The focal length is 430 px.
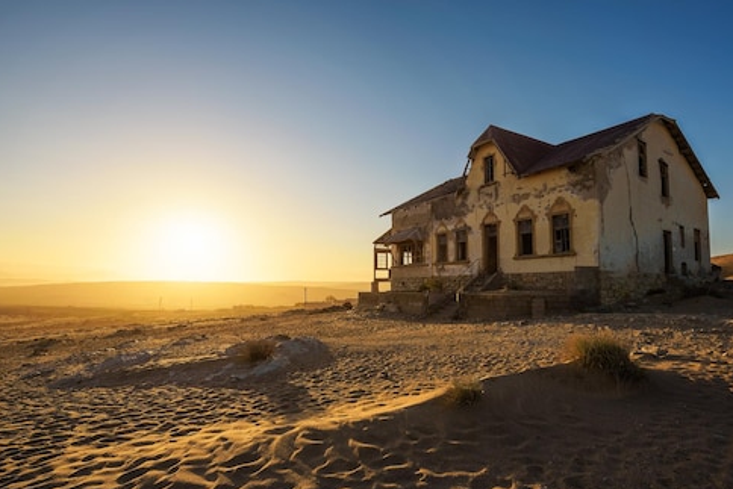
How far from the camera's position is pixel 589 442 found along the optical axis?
4.08 m

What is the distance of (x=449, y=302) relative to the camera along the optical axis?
61.6ft

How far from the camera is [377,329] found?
1484cm

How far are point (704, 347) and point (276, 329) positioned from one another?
13.1 metres

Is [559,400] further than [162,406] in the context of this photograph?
No

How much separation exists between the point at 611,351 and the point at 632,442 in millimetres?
1739

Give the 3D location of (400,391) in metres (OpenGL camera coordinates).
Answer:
(0.53, -2.18, -6.29)

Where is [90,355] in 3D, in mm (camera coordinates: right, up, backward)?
(-7012, -2861, -11776)

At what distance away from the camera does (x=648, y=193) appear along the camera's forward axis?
17931 mm

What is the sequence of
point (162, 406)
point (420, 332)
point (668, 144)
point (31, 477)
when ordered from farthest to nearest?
point (668, 144) → point (420, 332) → point (162, 406) → point (31, 477)

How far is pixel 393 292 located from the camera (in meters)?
20.5

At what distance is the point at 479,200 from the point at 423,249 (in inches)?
202

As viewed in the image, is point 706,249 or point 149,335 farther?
point 706,249

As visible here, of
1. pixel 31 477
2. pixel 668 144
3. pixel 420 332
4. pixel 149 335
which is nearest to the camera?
pixel 31 477

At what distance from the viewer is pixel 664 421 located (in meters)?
4.39

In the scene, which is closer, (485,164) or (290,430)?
(290,430)

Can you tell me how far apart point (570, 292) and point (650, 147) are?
8.51 metres

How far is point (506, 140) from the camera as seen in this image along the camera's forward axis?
20.4m

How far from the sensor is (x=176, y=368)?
29.4ft

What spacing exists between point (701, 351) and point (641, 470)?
5163 mm

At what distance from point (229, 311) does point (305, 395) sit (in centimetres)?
2584

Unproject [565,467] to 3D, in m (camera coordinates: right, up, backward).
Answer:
(1.81, -2.02, -3.69)

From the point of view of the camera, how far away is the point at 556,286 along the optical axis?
16.9 meters
